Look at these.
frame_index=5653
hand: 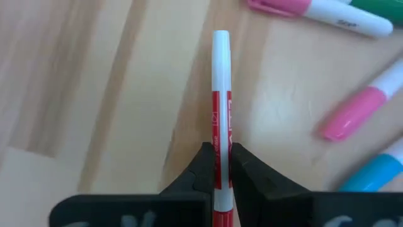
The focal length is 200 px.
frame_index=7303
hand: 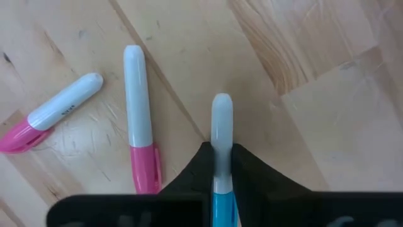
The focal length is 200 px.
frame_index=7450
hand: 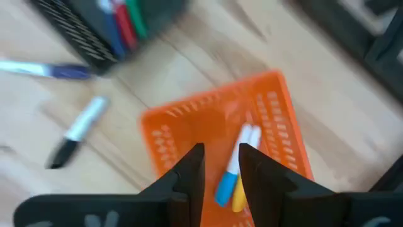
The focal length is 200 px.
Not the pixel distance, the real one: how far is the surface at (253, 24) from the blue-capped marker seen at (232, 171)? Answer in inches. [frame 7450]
5.8 in
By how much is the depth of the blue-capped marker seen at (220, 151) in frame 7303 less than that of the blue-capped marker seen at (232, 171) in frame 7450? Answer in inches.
4.6 in
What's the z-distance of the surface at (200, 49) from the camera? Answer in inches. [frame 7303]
3.1 in
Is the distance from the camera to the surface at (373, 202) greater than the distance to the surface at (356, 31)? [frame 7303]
no
